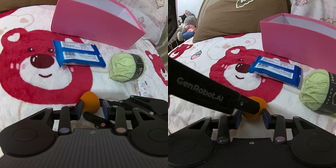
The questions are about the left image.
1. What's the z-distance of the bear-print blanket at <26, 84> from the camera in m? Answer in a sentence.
The image puts the bear-print blanket at <26, 84> at a depth of 0.158 m.
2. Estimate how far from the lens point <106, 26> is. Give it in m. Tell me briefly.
Point <106, 26> sits 0.223 m from the camera.
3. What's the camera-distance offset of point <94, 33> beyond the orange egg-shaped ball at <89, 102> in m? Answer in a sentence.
Behind the orange egg-shaped ball at <89, 102>, at a greater camera distance, sits point <94, 33>, by 0.084 m.
